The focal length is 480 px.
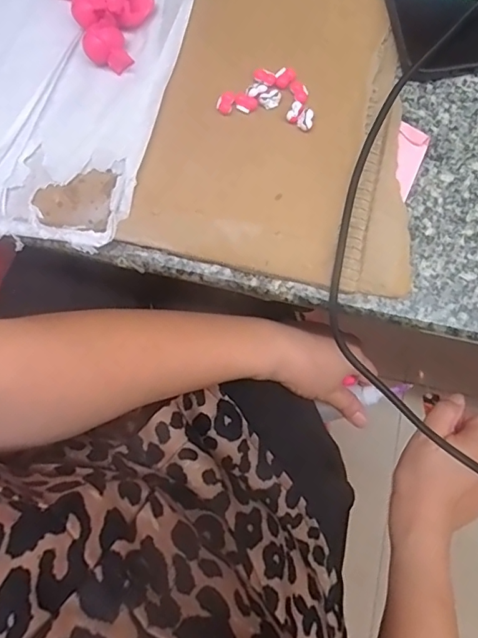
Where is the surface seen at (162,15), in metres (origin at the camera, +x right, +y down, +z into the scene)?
(-0.053, -0.207, 0.302)

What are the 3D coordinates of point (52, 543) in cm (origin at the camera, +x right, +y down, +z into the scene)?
(-6.3, 7.4, 19.2)

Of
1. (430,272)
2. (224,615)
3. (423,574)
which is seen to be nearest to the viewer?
(224,615)

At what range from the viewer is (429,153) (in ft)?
0.941

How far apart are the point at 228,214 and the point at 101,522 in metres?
0.169

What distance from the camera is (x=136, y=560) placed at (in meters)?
0.209

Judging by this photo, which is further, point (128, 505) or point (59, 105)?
point (59, 105)

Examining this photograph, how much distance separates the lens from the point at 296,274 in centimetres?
28.9

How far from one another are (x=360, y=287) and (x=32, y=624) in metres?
0.207

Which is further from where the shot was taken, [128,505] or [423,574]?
[423,574]

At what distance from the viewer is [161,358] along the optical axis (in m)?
0.323

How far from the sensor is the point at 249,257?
28.9 cm

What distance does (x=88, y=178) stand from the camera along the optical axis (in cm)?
30.0

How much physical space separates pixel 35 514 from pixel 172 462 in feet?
0.511

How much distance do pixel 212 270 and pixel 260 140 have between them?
0.290 feet

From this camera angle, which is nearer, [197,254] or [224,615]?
[224,615]

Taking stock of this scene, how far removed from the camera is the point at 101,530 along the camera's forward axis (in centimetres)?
20.6

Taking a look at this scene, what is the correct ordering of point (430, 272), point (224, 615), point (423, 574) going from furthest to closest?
point (423, 574), point (430, 272), point (224, 615)

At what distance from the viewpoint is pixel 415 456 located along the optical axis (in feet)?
1.329

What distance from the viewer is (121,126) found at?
0.973 ft

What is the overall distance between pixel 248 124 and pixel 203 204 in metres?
0.060

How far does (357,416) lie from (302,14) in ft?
1.085

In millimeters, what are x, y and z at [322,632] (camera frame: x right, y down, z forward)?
(56, 192, 342)
